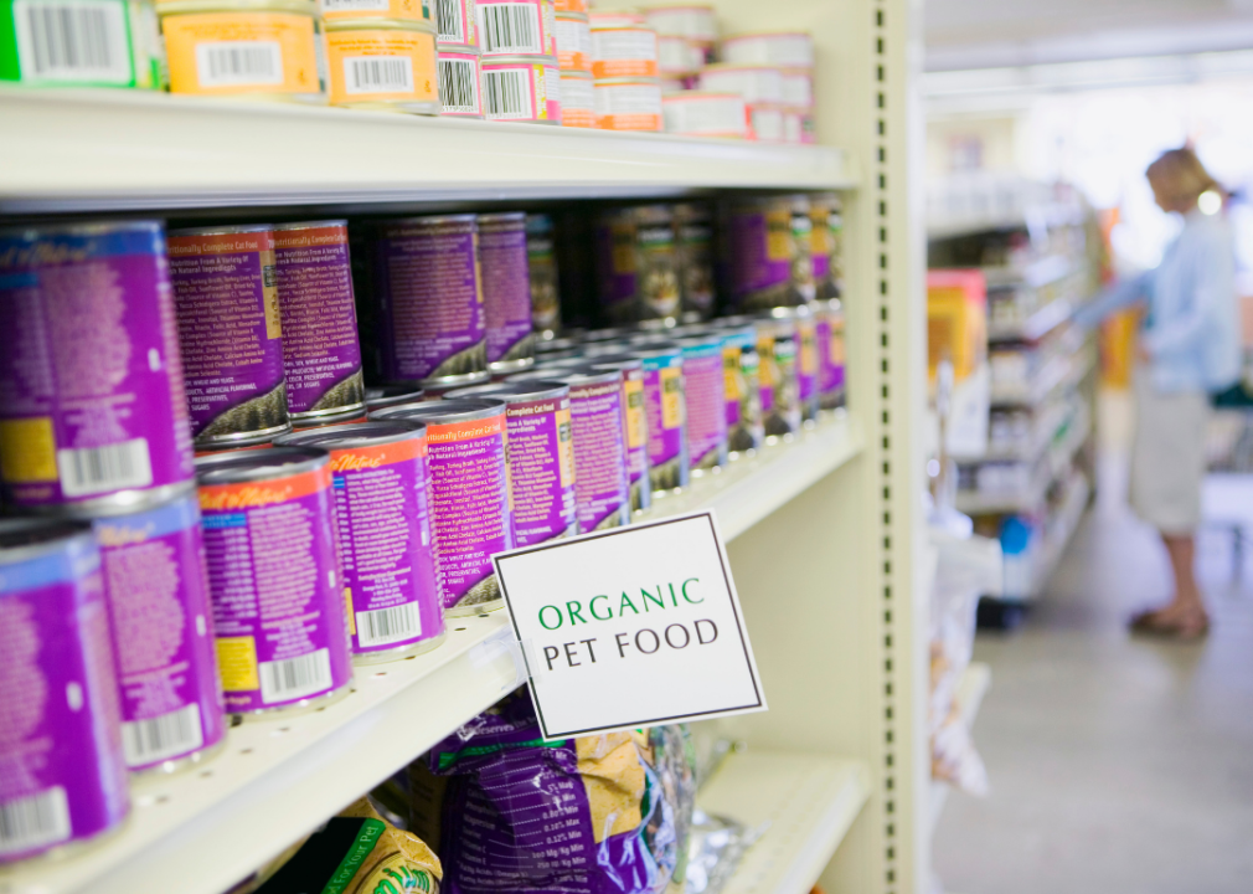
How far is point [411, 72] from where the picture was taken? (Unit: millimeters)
893
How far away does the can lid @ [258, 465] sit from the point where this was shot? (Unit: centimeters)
84.7
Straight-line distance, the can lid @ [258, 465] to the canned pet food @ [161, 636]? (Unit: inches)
4.0
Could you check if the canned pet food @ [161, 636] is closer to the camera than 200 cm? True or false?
True
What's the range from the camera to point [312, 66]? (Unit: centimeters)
83.4
